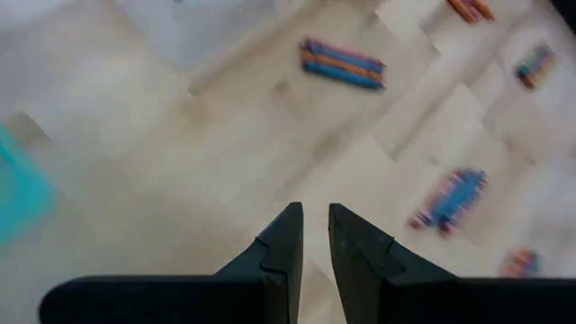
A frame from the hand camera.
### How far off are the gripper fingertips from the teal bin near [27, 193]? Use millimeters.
194

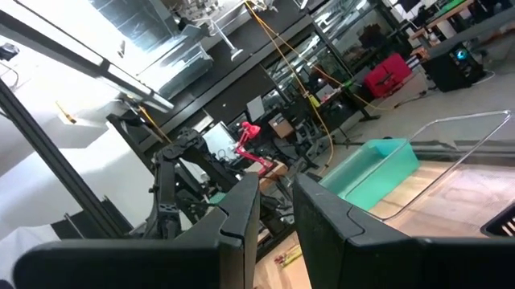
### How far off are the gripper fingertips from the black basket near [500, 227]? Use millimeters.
308

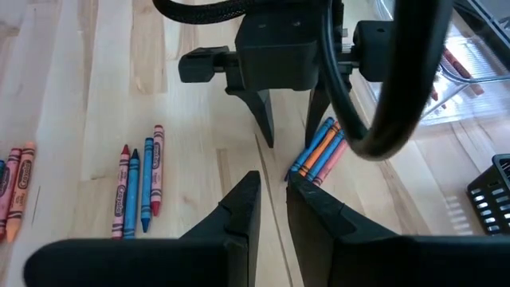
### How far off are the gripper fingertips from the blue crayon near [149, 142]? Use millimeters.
191

